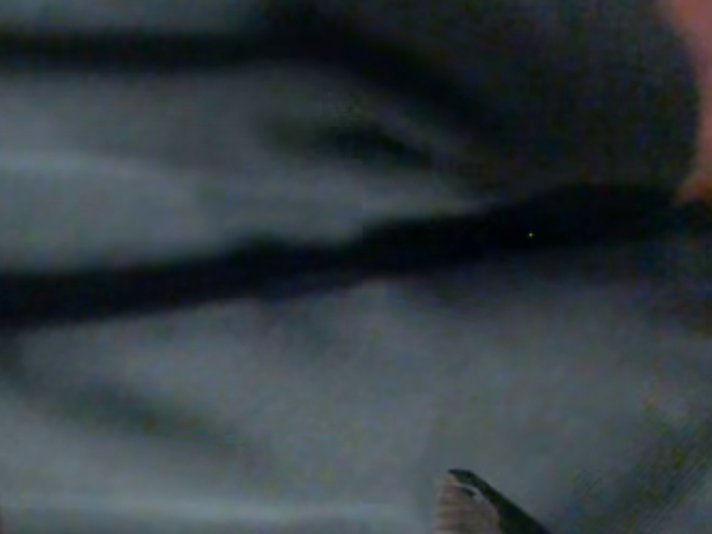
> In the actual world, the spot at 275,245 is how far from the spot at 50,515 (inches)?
approx 3.6 inches
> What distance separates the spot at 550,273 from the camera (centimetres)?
Looks like 15.4 centimetres.
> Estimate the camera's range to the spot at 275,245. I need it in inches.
That's 5.9 inches.
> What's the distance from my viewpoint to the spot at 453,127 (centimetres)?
Roughly 14.5 centimetres from the viewpoint.
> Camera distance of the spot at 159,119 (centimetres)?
I'd estimate 13.8 centimetres.
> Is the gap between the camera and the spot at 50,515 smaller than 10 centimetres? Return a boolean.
false
